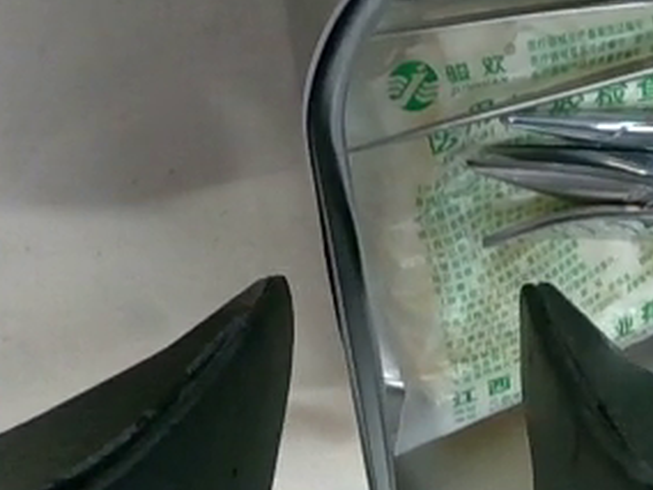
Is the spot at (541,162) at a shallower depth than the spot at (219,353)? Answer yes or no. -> no
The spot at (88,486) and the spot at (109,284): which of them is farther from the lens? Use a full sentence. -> Comparing how far the spot at (88,486) and the spot at (109,284) are from the camera, the farther is the spot at (109,284).
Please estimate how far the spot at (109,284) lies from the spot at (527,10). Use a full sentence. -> A straight line from the spot at (109,284) to the spot at (527,10) would be 99 mm long.
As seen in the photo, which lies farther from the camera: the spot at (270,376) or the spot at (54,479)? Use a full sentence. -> Between the spot at (270,376) and the spot at (54,479), the more distant from the lens is the spot at (270,376).
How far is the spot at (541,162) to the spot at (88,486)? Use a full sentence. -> Going straight from the spot at (541,162) to the spot at (88,486) covers 102 mm.
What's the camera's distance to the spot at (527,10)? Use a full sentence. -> The spot at (527,10) appears at a camera distance of 130 mm.
